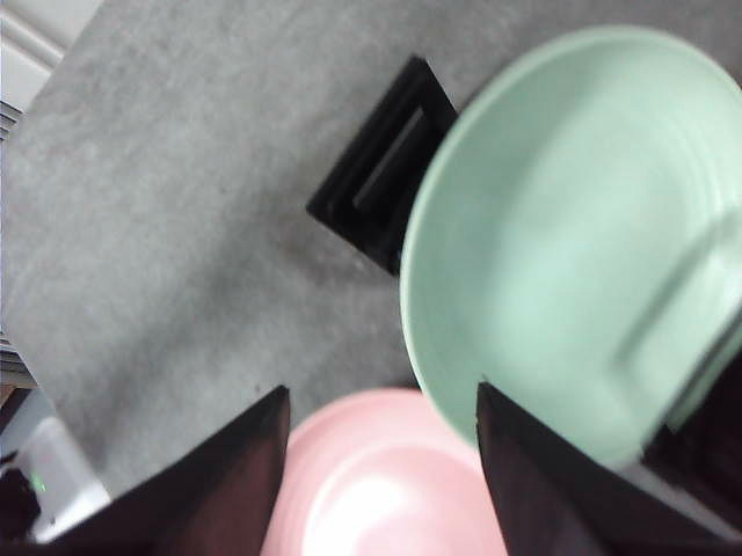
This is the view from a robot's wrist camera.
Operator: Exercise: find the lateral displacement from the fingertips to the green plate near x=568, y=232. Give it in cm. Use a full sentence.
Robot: The left/right gap between the gripper fingers and the green plate near x=568, y=232 measures 9.0 centimetres to the right.
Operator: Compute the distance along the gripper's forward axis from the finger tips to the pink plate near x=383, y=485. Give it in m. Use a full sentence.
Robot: The gripper's remaining advance to be level with the pink plate near x=383, y=485 is 0.160 metres.
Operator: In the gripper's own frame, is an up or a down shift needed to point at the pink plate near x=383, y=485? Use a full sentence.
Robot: To aim directly at the pink plate near x=383, y=485, the end effector must shift, in its own frame, down.
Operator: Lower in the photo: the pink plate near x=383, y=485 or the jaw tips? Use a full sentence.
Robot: In the photo, the pink plate near x=383, y=485 appears lower than the jaw tips.
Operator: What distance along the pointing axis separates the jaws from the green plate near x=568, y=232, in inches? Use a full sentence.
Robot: The along-axis distance from the fingertips to the green plate near x=568, y=232 works out to 5.5 inches.
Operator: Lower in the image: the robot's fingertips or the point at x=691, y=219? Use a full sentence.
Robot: In the image, the robot's fingertips appear lower than the point at x=691, y=219.
